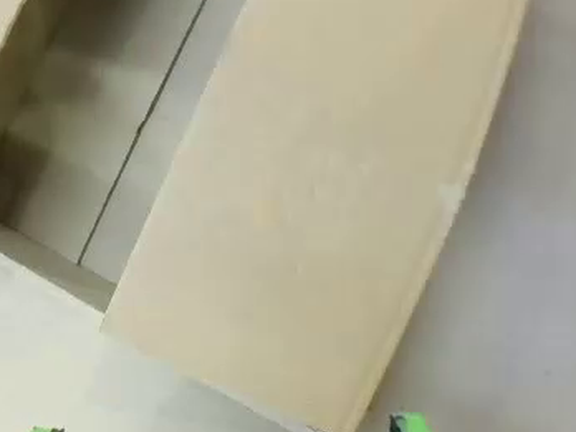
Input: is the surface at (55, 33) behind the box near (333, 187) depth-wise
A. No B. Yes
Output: B.
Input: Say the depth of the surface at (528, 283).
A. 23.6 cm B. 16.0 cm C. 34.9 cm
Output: C.
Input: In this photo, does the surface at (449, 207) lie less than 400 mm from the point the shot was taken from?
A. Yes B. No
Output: A.
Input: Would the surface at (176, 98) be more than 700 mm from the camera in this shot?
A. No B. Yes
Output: A.
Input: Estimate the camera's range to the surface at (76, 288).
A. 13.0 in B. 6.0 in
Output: A.
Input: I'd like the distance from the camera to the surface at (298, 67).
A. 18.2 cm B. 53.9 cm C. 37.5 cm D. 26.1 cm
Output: D.
